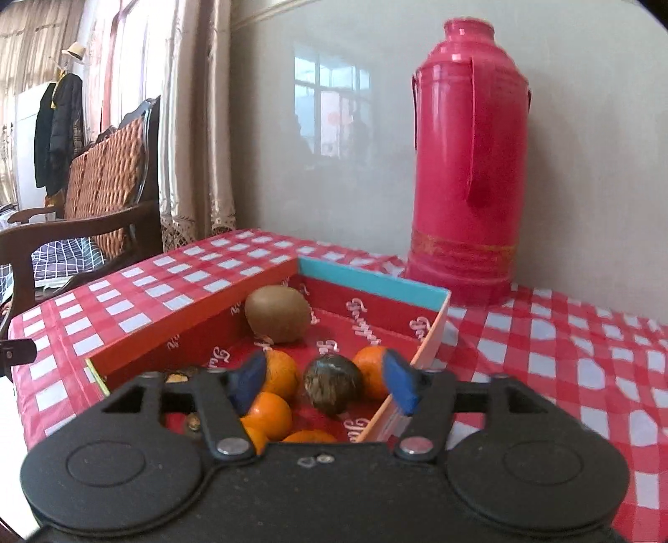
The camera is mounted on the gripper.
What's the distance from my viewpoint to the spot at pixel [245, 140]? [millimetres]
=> 664 mm
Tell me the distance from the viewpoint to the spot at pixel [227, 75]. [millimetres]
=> 564 mm
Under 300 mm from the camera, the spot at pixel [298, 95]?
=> No
